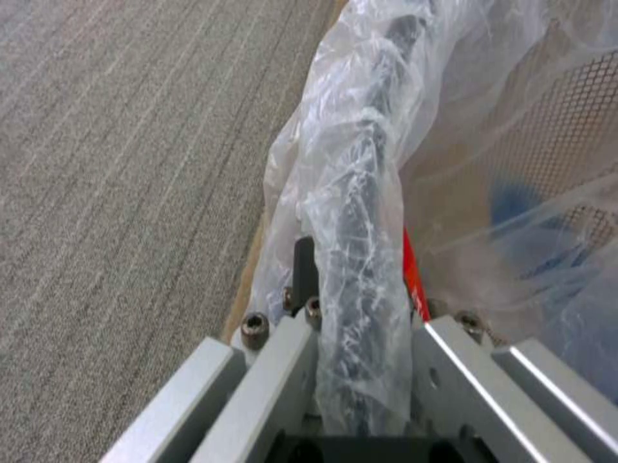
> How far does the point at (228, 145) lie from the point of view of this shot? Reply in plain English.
607 mm from the camera.
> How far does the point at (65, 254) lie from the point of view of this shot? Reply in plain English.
487 mm from the camera.
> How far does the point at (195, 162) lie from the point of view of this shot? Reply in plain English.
583 mm from the camera.
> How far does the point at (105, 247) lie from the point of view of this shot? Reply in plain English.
499 mm from the camera.
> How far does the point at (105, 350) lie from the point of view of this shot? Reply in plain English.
441 mm from the camera.
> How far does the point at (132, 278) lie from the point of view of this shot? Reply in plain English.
486 mm from the camera.
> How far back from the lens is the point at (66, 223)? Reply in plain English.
Its depth is about 506 mm.
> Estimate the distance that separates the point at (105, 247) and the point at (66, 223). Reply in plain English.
About 76 mm.
